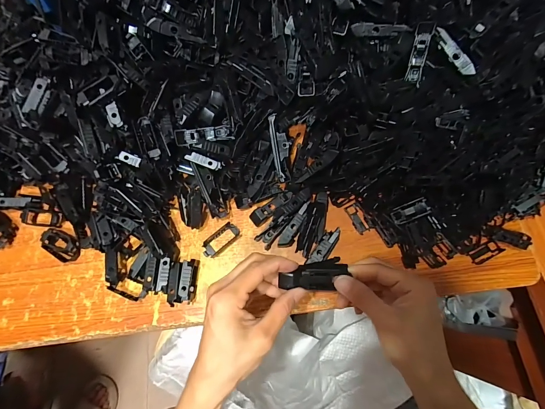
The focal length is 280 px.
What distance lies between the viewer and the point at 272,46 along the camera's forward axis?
0.33 meters

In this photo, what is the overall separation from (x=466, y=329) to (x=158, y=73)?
90.6 centimetres

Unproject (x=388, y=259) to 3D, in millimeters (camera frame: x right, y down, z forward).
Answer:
(141, 67, 345)

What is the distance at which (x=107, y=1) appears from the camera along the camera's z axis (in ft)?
1.05

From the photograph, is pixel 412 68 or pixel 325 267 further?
pixel 412 68

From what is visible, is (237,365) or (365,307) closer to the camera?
(237,365)

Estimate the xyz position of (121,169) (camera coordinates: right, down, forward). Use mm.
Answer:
(-191, -44, 360)

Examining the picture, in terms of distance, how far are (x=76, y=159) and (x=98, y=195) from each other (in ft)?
0.17

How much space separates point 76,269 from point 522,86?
569mm

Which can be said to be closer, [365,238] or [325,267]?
[325,267]

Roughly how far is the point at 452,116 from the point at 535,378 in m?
0.37

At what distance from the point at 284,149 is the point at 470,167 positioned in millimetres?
213

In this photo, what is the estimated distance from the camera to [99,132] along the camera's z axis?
1.094 feet

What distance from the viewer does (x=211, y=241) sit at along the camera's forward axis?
36.5 centimetres

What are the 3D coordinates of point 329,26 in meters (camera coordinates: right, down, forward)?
(0.067, -0.209, 0.334)

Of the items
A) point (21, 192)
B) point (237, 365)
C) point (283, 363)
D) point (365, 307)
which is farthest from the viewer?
point (283, 363)

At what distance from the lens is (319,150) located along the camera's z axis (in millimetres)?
367

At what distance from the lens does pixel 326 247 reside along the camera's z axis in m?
0.34

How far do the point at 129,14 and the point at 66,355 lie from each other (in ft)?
3.12

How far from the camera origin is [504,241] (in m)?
0.34

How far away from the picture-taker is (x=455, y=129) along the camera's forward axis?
32.4cm

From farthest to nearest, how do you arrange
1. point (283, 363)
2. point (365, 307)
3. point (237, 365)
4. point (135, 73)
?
1. point (283, 363)
2. point (135, 73)
3. point (365, 307)
4. point (237, 365)

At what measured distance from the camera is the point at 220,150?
0.34m
